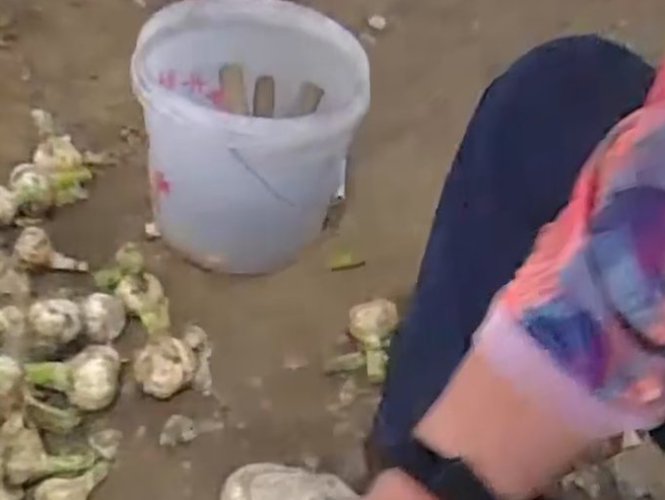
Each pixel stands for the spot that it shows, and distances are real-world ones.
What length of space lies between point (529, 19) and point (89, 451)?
112.5cm

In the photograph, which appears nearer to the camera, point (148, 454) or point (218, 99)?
point (148, 454)

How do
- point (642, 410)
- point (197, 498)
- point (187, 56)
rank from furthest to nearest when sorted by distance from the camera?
point (187, 56)
point (197, 498)
point (642, 410)

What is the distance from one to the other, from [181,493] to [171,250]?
0.946 feet

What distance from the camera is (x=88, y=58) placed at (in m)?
1.095

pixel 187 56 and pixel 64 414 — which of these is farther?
pixel 187 56

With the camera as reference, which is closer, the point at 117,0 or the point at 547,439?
the point at 547,439

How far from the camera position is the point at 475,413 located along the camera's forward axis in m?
0.407

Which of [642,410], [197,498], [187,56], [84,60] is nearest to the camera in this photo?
[642,410]

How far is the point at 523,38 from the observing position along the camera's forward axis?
1.461 m

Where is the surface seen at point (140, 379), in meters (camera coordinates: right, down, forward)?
(-0.186, 0.125, 0.744)

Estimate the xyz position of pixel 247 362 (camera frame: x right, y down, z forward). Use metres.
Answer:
(-0.088, 0.116, 0.798)

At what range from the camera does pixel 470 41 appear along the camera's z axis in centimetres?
134.9

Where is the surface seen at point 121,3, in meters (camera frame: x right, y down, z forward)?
(-0.328, -0.383, 1.169)

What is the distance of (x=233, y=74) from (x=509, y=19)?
27.71 inches

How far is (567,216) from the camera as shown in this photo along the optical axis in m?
0.394

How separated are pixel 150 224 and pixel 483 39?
2.445 ft

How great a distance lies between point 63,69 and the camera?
109.0cm

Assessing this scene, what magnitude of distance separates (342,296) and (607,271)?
52.2 cm

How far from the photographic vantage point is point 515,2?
4.540ft

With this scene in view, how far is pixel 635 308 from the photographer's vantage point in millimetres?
364

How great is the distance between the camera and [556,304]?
0.391 metres

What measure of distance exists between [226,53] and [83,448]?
0.452 m
